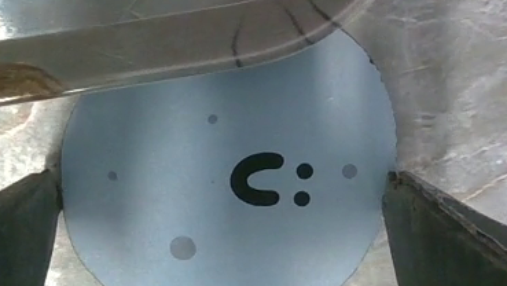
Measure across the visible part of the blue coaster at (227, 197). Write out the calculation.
Real size ≈ 8.6 cm
Edges: (70, 234), (394, 150)
Size in pixels = √((394 − 70)² + (234 − 150)²) = 335 px
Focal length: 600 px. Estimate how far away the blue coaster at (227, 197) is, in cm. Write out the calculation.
Depth = focal length × real size ÷ size in pixels = 600 × 8.6 ÷ 335 = 15.4 cm
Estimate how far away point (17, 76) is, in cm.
13.0
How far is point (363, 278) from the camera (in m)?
0.162
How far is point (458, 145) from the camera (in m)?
0.151
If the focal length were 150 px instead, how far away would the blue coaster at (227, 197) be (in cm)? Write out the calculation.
Depth = focal length × real size ÷ size in pixels = 150 × 8.6 ÷ 335 = 3.9 cm
